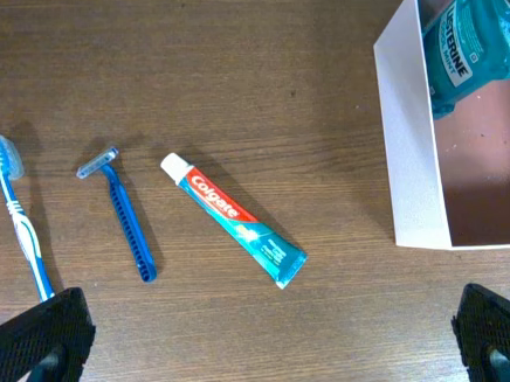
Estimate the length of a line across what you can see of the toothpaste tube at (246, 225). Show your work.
True size ≈ 14.2 cm
Edge pixels: (175, 153), (295, 274)
Size in pixels = √((295 - 175)² + (274 - 153)²) = 170 px
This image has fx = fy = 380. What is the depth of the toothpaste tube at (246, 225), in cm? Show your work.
Distance from the camera = focal length × true size / size in pixels = 380 × 14.2 / 170 = 31.7 cm
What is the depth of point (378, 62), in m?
0.352
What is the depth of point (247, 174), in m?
0.335
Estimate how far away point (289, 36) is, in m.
0.359
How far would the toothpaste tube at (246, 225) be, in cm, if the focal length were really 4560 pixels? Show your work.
Distance from the camera = focal length × true size / size in pixels = 4560 × 14.2 / 170 = 380.9 cm
